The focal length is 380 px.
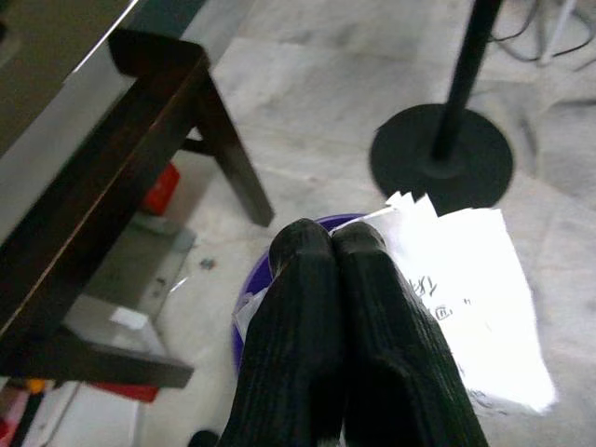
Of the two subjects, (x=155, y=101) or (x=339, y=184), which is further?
(x=339, y=184)

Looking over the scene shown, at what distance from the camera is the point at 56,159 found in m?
0.366

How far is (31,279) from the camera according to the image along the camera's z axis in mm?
328

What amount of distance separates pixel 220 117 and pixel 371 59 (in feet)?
1.877

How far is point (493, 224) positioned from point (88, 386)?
80.2 centimetres

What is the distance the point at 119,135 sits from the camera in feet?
1.274

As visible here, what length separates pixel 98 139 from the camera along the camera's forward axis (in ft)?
1.273

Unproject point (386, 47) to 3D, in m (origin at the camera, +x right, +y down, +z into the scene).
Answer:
(0.223, -0.439, 0.935)

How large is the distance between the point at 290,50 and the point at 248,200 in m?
0.497

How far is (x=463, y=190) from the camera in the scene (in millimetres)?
751

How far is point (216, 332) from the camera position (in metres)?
0.724

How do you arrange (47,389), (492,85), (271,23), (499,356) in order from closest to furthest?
(499,356) < (47,389) < (492,85) < (271,23)

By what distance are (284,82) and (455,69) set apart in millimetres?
457

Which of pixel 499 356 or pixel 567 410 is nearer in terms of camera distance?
pixel 499 356

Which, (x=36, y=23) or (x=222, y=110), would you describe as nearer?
(x=36, y=23)

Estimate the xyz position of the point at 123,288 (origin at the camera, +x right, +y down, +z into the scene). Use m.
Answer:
(-0.354, 0.134, 0.771)

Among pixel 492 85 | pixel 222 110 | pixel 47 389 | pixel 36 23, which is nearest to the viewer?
pixel 36 23

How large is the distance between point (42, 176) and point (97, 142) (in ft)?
0.201

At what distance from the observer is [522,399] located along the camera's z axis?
0.096 metres

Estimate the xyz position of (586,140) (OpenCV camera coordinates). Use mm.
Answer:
(599, -171, 775)

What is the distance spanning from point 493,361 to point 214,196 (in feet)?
2.583

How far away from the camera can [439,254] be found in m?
0.105

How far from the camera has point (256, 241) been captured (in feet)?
2.588
